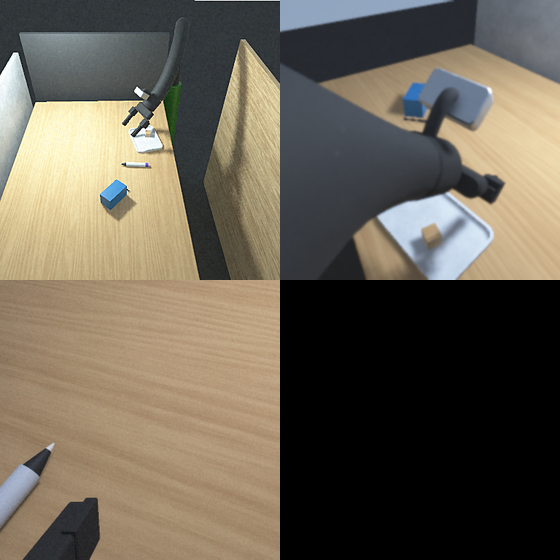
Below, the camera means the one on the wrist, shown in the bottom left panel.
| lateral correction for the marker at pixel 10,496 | Left. |
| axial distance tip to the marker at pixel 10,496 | 78 millimetres. |
